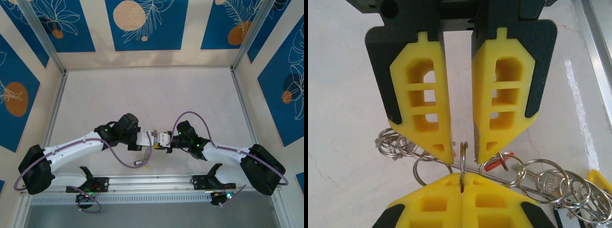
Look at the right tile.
Which way should you move, and how far in each direction, so you point directly at the aluminium rail at (593, 43)?
[A] 14 centimetres left, 5 centimetres down [B] 14 centimetres right, 5 centimetres up [C] 14 centimetres right, 5 centimetres down [D] 14 centimetres left, 5 centimetres up
Answer: [B]
Is the red tag at (496, 164) within a radius of 20 centimetres around the gripper fingertips?
[A] No [B] Yes
Answer: [B]
Estimate how much forward motion is left before the fingertips draw level with the aluminium rail at (593, 43).
[A] 15 centimetres [B] 32 centimetres
Answer: [A]
